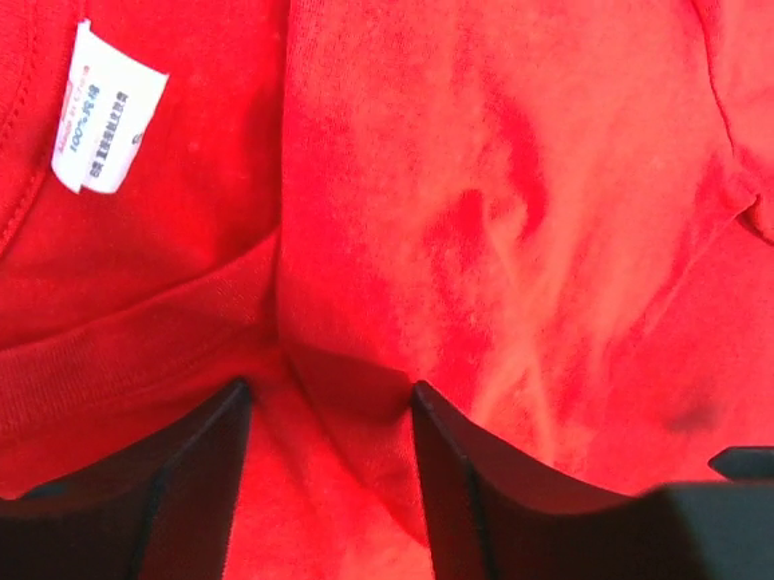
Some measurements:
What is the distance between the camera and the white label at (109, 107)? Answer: 95 millimeters
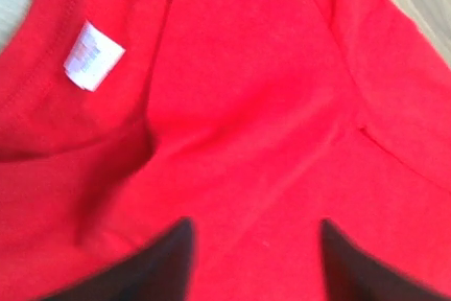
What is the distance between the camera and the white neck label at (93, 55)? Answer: 191 millimeters
